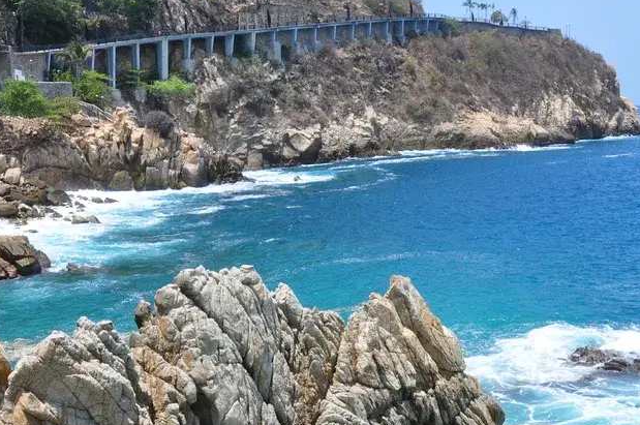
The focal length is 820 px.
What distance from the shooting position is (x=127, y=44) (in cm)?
7721

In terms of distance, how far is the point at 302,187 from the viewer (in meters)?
71.0

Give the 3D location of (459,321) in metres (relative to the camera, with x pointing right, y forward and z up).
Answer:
(5.73, 33.12, -4.46)

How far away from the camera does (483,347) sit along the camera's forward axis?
3005 centimetres

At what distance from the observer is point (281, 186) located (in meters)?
71.8

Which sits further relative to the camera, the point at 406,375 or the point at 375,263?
the point at 375,263

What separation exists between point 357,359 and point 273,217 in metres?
38.2

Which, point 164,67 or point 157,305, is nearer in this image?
point 157,305

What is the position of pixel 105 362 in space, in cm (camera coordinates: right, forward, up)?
(-359, 1407, -253)

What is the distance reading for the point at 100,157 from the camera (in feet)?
202

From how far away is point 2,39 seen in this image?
71.0 meters

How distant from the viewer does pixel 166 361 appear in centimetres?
1569

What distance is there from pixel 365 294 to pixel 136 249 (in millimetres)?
15466

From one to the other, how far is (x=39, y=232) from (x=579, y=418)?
34.2m

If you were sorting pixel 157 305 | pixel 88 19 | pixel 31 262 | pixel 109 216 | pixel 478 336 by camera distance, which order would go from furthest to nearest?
pixel 88 19, pixel 109 216, pixel 31 262, pixel 478 336, pixel 157 305

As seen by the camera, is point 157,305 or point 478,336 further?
point 478,336

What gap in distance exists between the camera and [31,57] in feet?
213

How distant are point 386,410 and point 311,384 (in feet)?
5.76

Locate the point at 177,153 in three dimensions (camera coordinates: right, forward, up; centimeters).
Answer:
(-1177, 6935, 487)

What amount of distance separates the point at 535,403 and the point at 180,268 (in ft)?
68.3

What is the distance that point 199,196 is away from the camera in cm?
6500

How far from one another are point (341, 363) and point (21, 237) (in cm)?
2756

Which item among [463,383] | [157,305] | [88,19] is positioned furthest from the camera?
[88,19]
